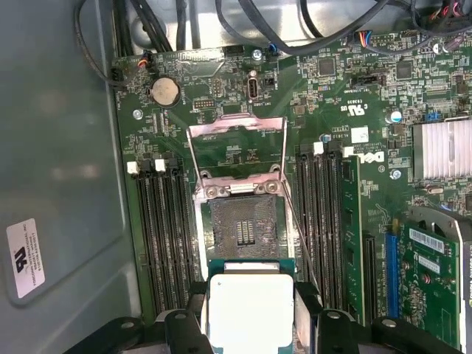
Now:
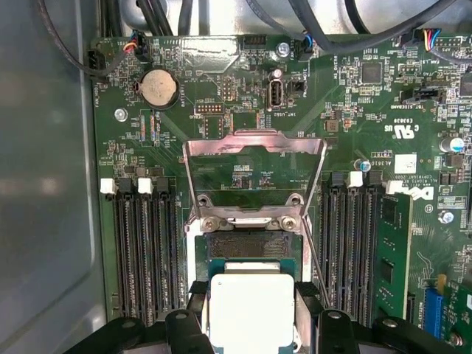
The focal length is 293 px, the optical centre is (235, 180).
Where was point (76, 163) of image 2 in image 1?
[108, 152]
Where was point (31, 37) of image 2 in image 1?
[76, 63]
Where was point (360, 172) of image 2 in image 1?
[321, 142]
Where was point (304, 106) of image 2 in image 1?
[276, 96]
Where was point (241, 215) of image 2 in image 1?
[234, 183]
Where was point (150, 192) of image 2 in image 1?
[164, 169]
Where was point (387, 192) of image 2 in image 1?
[343, 156]
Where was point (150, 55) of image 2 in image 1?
[157, 67]
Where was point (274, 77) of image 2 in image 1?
[251, 76]
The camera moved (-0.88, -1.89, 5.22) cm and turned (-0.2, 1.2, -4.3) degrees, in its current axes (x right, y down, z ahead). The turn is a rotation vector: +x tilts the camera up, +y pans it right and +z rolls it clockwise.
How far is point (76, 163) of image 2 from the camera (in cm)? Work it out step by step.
Same point in image 1: (108, 152)
Lens distortion: small
With the camera's turn undone = (108, 152) rotated by (0.2, -1.2, 4.3) degrees = (103, 141)
Shift in x = 103 - 76 = 27 px
Pixels from centre = 103 - 235 = -132 px
Depth = (focal length × move right - pixels from centre × move ahead) / shift = (293 × (-0.88) - (-132) × 5.22) / 27 = (-257.84 - (-689.04)) / 27 = 431.2 / 27 = 16.0 cm
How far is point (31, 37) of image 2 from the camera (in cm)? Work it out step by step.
Same point in image 1: (76, 63)
Lens distortion: small
With the camera's turn undone = (76, 63) rotated by (0.2, -1.2, 4.3) degrees = (77, 48)
Shift in x = 77 - 31 = 46 px
Pixels from centre = 77 - 235 = -158 px
Depth = (focal length × move right - pixels from centre × move ahead) / shift = (293 × (-0.88) - (-158) × 5.22) / 46 = (-257.84 - (-824.76)) / 46 = 566.92 / 46 = 12.3 cm
